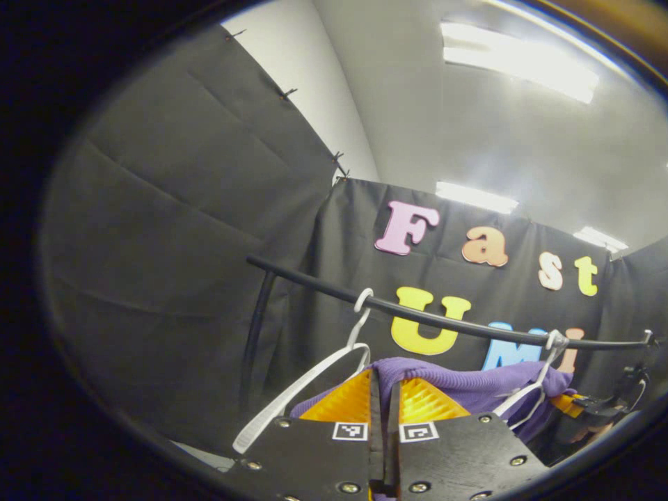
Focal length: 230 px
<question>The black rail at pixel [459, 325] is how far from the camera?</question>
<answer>~24.9 cm</answer>
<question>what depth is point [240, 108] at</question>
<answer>~66.0 cm</answer>
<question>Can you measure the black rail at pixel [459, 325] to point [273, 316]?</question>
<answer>~82.7 cm</answer>
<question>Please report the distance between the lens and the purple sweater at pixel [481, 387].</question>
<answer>~10.9 cm</answer>
